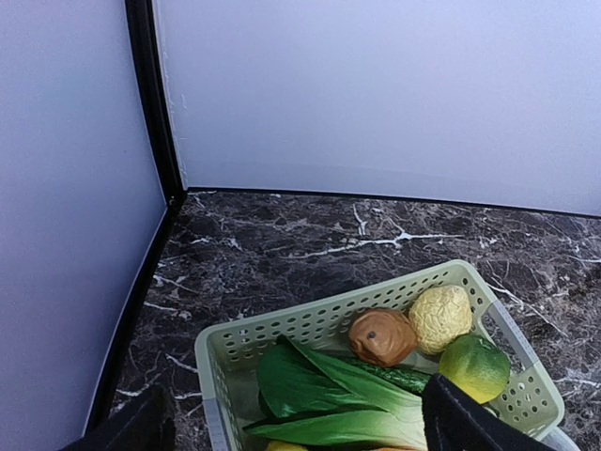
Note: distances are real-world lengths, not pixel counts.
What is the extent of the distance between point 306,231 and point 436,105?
0.283 meters

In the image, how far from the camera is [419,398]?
0.248 meters

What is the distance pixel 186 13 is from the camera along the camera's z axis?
1.209ft

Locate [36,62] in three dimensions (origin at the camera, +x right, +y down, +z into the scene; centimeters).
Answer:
(-23.9, -15.3, 20.6)

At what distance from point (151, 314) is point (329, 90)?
390 mm

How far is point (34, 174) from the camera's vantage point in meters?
0.231

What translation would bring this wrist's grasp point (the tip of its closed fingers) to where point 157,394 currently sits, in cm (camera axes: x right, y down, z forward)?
(-4.3, -0.4, -1.0)

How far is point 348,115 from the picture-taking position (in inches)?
18.42

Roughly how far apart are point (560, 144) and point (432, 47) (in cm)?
33.3

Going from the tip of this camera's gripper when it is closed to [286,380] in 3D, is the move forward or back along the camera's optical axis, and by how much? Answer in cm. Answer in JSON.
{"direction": "forward", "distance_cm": 15.2}

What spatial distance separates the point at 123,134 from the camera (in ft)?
1.291

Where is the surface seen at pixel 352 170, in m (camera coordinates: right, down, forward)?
(0.101, -0.095, 0.533)

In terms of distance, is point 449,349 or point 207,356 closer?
point 207,356

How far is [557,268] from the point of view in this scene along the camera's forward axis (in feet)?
1.378

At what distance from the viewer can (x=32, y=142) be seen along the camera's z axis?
0.223 metres

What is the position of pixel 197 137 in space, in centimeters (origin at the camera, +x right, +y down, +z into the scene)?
(-15.7, -14.7, 50.5)

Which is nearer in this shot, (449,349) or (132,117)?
(449,349)

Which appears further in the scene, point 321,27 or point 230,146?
point 230,146

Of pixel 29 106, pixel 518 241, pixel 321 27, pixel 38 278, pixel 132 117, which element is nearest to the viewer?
pixel 29 106

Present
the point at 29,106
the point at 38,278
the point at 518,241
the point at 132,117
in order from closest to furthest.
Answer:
the point at 29,106
the point at 38,278
the point at 132,117
the point at 518,241

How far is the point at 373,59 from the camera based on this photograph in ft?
1.337

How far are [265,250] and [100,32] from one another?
1.196ft

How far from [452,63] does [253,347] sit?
1.516 feet

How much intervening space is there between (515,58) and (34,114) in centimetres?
62.6

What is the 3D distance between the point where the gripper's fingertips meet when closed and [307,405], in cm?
16.2

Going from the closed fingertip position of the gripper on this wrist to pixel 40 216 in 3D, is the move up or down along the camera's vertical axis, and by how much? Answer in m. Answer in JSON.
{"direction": "up", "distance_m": 0.064}

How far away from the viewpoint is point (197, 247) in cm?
44.3
